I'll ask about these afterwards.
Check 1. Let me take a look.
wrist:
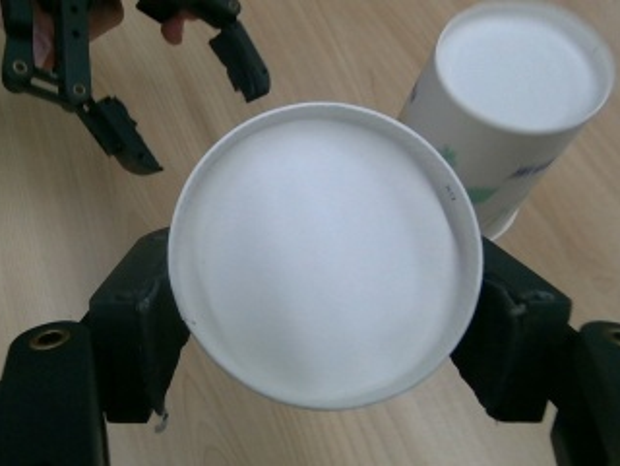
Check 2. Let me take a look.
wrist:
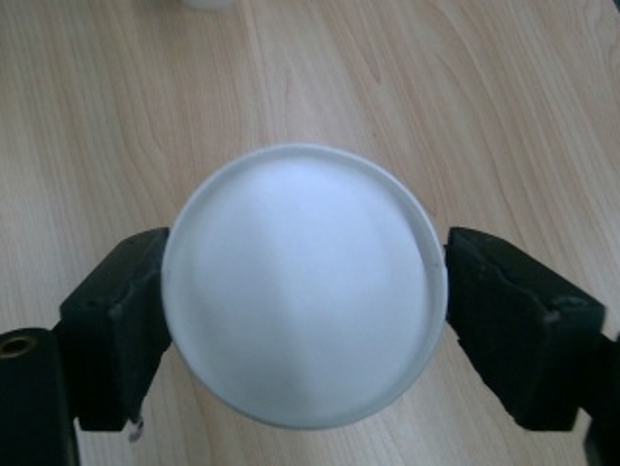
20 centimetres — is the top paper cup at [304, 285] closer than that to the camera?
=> Yes.
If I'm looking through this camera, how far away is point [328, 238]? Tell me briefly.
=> 8 centimetres or so.
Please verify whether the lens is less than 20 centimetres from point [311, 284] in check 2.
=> Yes.
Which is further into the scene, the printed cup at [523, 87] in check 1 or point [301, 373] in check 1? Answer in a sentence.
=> It would be the printed cup at [523, 87] in check 1.
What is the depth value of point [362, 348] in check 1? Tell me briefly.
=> 8 centimetres from the camera.
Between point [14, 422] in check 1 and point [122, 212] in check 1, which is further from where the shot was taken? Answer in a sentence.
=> Point [122, 212] in check 1 sits farther back.
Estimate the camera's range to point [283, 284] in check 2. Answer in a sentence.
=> I'd say 8 centimetres.
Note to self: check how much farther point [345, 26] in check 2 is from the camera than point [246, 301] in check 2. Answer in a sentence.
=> It's 22 centimetres farther away.
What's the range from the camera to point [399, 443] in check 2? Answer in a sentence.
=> It's roughly 25 centimetres from the lens.
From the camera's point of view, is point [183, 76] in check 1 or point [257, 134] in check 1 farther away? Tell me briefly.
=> Looks like point [183, 76] in check 1.
